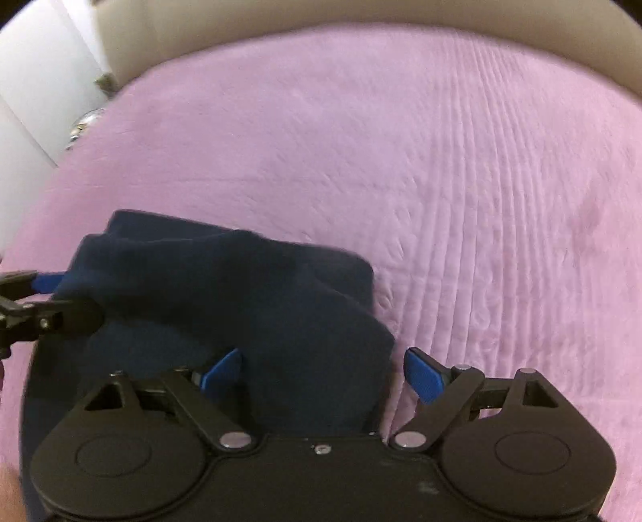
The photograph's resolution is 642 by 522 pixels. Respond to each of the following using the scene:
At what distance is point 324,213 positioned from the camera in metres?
0.223

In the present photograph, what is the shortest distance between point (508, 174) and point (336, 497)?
0.865ft

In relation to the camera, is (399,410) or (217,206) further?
(217,206)

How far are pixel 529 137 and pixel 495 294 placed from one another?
19.4cm

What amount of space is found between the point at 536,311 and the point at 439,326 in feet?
0.229

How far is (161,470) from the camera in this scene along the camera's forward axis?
40mm

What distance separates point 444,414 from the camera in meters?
0.063

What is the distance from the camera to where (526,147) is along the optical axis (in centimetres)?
22.3

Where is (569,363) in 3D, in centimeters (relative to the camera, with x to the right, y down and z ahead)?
(15.6, 5.6, 13.7)

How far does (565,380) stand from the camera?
0.437ft

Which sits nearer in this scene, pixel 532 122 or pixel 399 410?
pixel 399 410

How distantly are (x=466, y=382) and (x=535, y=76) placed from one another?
1.556ft

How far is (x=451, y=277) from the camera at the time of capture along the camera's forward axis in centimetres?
18.0

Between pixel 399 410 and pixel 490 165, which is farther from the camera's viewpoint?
pixel 490 165

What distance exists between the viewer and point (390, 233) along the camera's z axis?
205 millimetres

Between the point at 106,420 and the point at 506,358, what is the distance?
0.189m

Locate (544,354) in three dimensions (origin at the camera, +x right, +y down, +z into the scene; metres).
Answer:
(0.135, 0.048, 0.144)

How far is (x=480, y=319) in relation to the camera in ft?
0.539

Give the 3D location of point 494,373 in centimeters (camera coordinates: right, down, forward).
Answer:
(9.8, 5.6, 14.7)

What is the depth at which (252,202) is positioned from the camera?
242 mm

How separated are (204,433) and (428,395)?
0.254 feet
